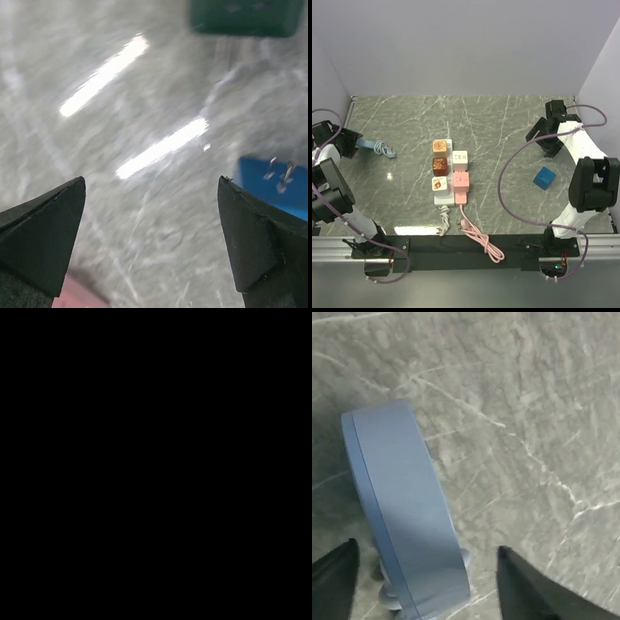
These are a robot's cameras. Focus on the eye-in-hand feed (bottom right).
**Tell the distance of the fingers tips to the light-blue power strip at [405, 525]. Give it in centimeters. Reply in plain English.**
About 2.5 centimetres straight-line.

